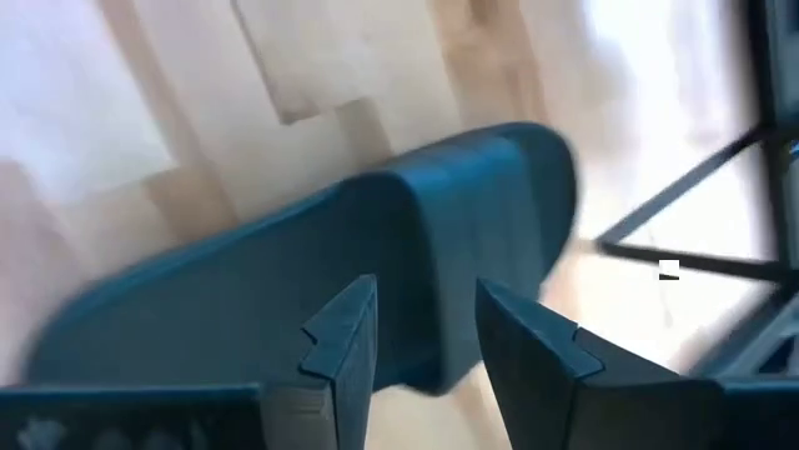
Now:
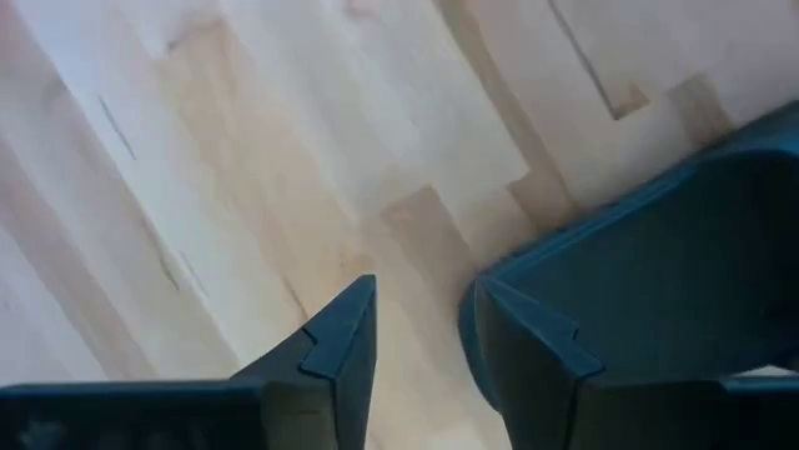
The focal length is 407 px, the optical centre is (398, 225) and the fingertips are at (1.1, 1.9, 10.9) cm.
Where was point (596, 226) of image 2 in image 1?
[241, 233]
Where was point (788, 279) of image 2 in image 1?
[415, 299]
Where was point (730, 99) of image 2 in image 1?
[393, 125]
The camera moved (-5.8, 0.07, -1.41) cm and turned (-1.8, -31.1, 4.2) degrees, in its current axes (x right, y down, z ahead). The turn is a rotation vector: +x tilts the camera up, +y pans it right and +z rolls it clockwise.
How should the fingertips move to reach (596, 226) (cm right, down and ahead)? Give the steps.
Same point in image 1: (241, 233)
Lens distortion: small
With the camera's turn undone = (241, 233) rotated by (1.8, 31.1, -4.2) degrees = (470, 223)
Disparity in x = 470 - 596 = -126 px
Pixels from centre = 470 - 398 = 72 px
Depth = (focal length × move right - pixels from centre × move ahead) / disparity = (407 × (-5.8) - 72 × (-1.41)) / (-126) = (-2360.6 - (-101.52)) / (-126) = -2259.08 / (-126) = 17.9 cm
Right of the camera = (x - centre x) × depth / focal length = (596 - 398) × 17.9 / 407 = 8.7 cm
Down from the camera = (y - centre y) × depth / focal length = (226 - 225) × 17.9 / 407 = 0.0 cm
Offset = (right, down, depth) - fingertips = (8.7, 0.0, 17.9) - (1.1, 1.9, 10.9) = (7.6, -1.9, 7.0) cm
If I closed now, would that point be between the fingertips? no
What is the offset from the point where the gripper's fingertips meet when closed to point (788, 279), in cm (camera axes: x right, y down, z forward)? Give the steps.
Same point in image 1: (415, 299)
Lens distortion: small
With the camera's turn undone = (415, 299) rotated by (1.8, 31.1, -4.2) degrees = (673, 288)
Disparity in x = 673 - 788 = -115 px
Pixels from centre = 673 - 398 = 275 px
Depth = (focal length × move right - pixels from centre × move ahead) / disparity = (407 × (-5.8) - 275 × (-1.41)) / (-115) = (-2360.6 - (-387.75)) / (-115) = -1972.85 / (-115) = 17.2 cm
Right of the camera ≈ 16.7 cm
Down from the camera ≈ 2.3 cm
Offset = (right, down, depth) - fingertips = (16.7, 2.3, 17.2) - (1.1, 1.9, 10.9) = (15.6, 0.4, 6.3) cm
If I closed now, would that point be between the fingertips? no
